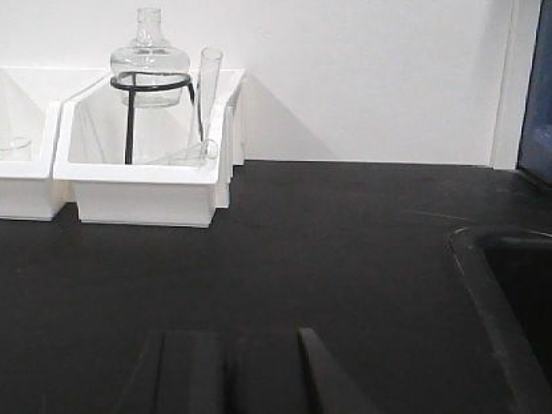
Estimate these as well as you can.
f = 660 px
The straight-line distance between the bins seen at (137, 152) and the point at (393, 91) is 31 cm.
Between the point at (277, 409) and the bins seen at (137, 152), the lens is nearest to the point at (277, 409).
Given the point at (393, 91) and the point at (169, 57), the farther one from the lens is the point at (393, 91).
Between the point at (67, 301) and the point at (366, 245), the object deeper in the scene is the point at (366, 245).
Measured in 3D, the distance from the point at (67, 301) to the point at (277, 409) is 43 cm.
